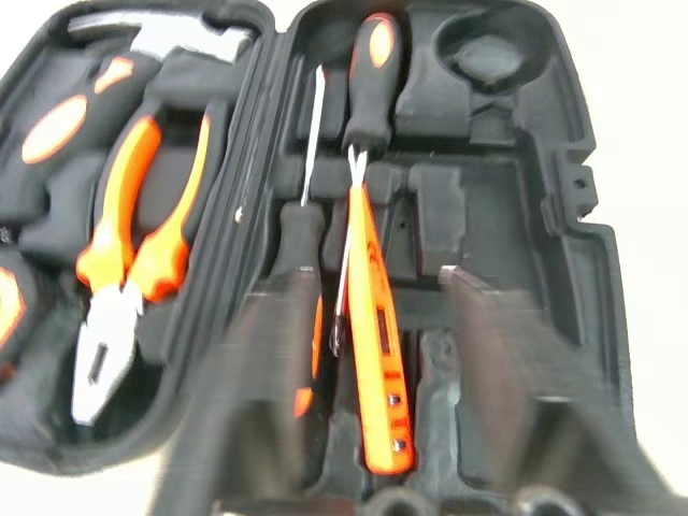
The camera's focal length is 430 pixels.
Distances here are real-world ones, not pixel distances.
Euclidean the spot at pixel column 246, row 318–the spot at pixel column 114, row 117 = 18 cm
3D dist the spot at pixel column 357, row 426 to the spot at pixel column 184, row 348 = 6 cm
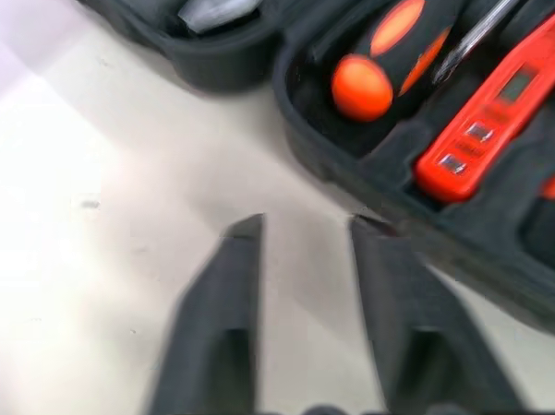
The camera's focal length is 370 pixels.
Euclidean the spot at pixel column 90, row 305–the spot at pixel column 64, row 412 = 3 cm
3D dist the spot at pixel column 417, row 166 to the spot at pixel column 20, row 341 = 14 cm
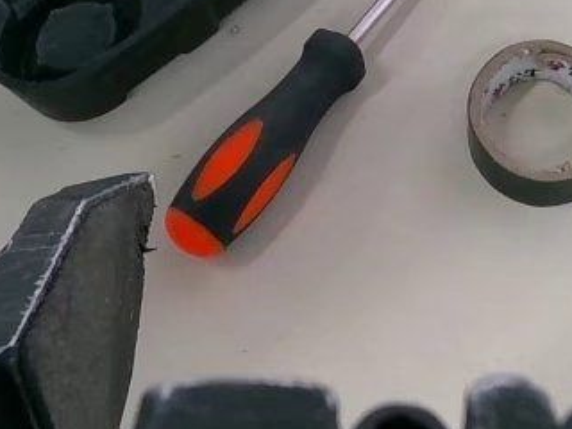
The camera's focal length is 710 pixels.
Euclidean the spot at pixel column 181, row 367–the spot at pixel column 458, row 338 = 9 cm
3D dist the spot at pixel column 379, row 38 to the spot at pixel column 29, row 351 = 23 cm
